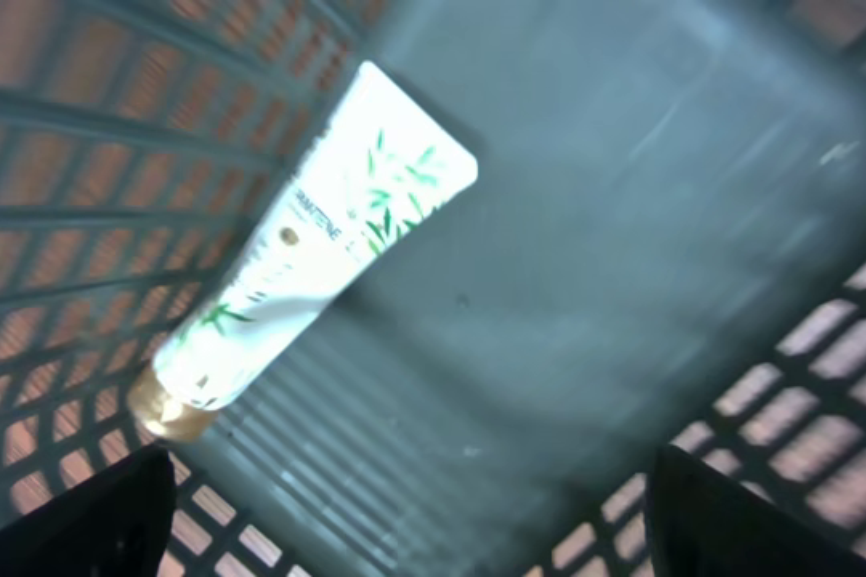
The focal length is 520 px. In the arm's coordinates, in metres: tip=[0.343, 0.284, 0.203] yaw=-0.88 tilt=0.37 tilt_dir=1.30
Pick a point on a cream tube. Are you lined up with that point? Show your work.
Cream tube: pixel (385, 167)
Going straight down, the gripper lands at: (474, 303)
Offset right in the image: about -0.041 m
Offset up in the image: about 0.066 m
Image right, in the arm's axes = (cos(yaw), sin(yaw)) = (cos(-0.88), sin(-0.88)) = (0.637, -0.771)
Image up, in the arm's axes = (-sin(yaw), cos(yaw)) = (0.771, 0.637)
Move = offset right * image right + offset up * image up = -0.041 * (0.637, -0.771) + 0.066 * (0.771, 0.637) = (0.025, 0.074) m
Target = tip + move = (0.343, 0.284) + (0.025, 0.074) = (0.368, 0.358) m
Length of the move = sqrt(0.025^2 + 0.074^2) = 0.078 m
Lined up (within 0.02 m)? 0.078 >= 0.02, so no
